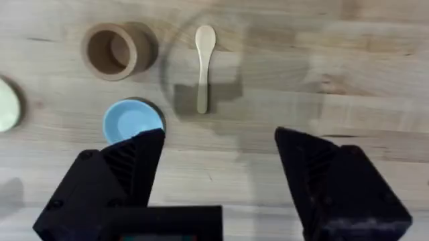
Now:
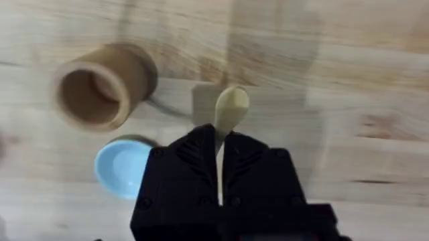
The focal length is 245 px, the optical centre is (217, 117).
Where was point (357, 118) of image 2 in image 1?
[315, 76]
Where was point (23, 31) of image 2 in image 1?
[57, 14]
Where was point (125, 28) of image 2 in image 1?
[132, 9]
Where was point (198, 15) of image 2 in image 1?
out of view
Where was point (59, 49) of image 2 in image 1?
[82, 27]
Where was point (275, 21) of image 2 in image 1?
out of view
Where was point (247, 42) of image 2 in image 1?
[221, 16]
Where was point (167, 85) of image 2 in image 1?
[165, 53]
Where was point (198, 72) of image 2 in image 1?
[185, 42]
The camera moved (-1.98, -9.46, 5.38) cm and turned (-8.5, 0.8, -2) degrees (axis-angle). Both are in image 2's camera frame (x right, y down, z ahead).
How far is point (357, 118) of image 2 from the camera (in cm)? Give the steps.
Match in image 1: (315, 76)
Lens distortion: small
Without the rotation = (315, 76) rotated by (8.5, -0.8, 2) degrees = (317, 41)
Disparity in y = 41 − 118 = -77 px
Pixels from centre = 41 − 117 = -76 px
Depth = (focal length × move down − pixels from centre × move ahead) ÷ disparity = (245 × (-9.46) − (-76) × 5.38) ÷ (-77) = (-2317.7 − (-408.88)) ÷ (-77) = -1908.82 ÷ (-77) = 24.8 cm
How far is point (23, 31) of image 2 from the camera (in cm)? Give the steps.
Match in image 1: (57, 14)
Lens distortion: small
Without the rotation = (57, 14) rotated by (8.5, -0.8, 2) degrees = (43, -40)
Disparity in y = -40 − 31 = -71 px
Pixels from centre = -40 − 117 = -157 px
Depth = (focal length × move down − pixels from centre × move ahead) ÷ disparity = (245 × (-9.46) − (-157) × 5.38) ÷ (-71) = (-2317.7 − (-844.66)) ÷ (-71) = -1473.04 ÷ (-71) = 20.7 cm
